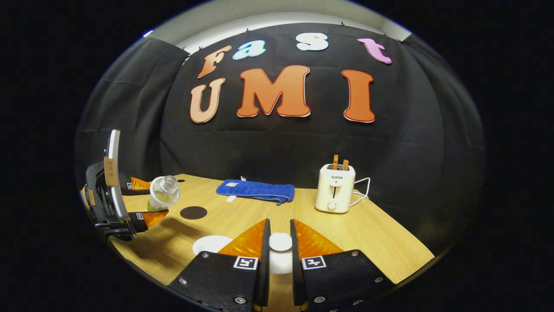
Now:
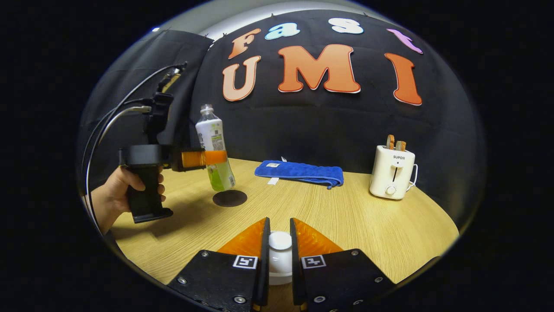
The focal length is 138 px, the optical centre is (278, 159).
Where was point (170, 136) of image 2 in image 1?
[142, 153]
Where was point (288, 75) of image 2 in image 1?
[246, 99]
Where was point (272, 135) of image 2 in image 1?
[231, 156]
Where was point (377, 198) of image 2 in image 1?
[321, 212]
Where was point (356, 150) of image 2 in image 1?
[309, 168]
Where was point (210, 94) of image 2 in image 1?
[179, 113]
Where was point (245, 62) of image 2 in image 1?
[211, 84]
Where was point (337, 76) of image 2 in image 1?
[289, 100]
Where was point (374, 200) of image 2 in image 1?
[317, 214]
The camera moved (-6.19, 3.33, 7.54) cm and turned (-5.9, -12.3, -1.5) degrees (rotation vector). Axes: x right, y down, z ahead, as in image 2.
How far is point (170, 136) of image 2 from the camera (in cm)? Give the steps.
Same point in image 1: (142, 153)
Lens distortion: too large to triangulate
Depth by eye ≈ 69.5 cm
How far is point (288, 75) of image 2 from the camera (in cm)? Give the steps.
Same point in image 1: (246, 99)
Lens distortion: too large to triangulate
Depth by eye ≈ 51.0 cm
